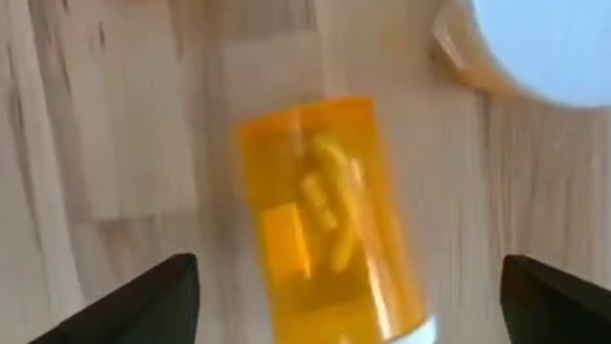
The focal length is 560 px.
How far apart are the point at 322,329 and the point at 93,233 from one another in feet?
0.288

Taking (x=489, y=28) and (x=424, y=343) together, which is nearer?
(x=489, y=28)

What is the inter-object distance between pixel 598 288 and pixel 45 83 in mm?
162

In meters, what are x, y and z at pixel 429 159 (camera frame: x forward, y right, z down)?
(0.169, 0.037, -0.004)

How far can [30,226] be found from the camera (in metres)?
0.180

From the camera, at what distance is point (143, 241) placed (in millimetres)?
178

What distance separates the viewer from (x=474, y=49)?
0.111 metres

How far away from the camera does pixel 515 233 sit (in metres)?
0.170

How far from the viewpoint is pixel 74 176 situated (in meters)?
0.177

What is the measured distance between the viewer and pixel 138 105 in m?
0.174

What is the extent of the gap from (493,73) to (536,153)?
0.068 metres

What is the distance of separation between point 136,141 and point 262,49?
49 millimetres

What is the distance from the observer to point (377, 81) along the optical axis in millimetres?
168

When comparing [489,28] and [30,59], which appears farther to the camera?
[30,59]

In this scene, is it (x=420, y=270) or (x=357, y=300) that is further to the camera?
(x=420, y=270)

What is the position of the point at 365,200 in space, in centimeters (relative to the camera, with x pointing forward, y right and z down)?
(13.6, 1.5, 0.7)

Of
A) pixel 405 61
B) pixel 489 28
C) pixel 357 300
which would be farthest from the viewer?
pixel 405 61

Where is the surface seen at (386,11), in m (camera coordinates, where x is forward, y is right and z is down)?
(0.166, 0.024, -0.047)

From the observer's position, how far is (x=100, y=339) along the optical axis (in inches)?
2.75

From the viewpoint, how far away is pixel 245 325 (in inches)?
7.05

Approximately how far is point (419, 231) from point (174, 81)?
0.289 feet

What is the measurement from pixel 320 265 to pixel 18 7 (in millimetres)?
125

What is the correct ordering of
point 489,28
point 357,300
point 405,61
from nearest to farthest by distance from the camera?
point 489,28, point 357,300, point 405,61
